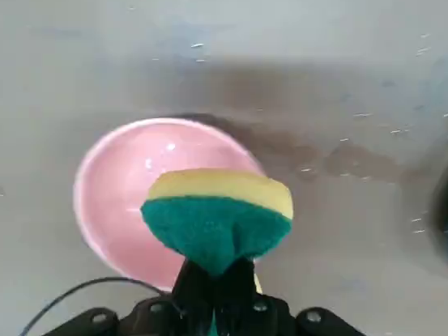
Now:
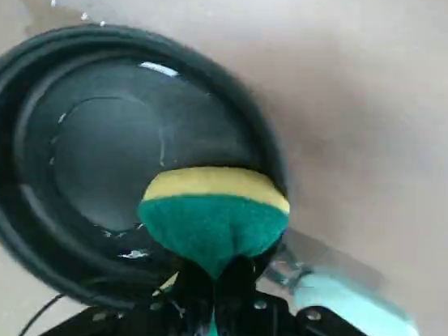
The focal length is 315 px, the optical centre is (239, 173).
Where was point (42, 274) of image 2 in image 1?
out of view
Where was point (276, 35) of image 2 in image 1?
out of view
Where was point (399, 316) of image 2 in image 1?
out of view
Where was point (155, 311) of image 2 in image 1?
on the gripper
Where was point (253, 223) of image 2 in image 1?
moved
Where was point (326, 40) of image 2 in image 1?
out of view
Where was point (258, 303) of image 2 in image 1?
on the gripper
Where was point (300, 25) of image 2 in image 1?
out of view
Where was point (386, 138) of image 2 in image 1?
out of view
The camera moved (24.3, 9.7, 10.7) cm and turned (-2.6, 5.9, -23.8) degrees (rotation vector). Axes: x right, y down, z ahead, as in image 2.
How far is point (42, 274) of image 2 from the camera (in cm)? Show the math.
In image 1: out of view, so can't triangulate
Estimated depth ≈ 18.4 cm
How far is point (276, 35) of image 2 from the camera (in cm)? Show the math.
In image 1: out of view, so can't triangulate
Estimated depth ≈ 14.5 cm
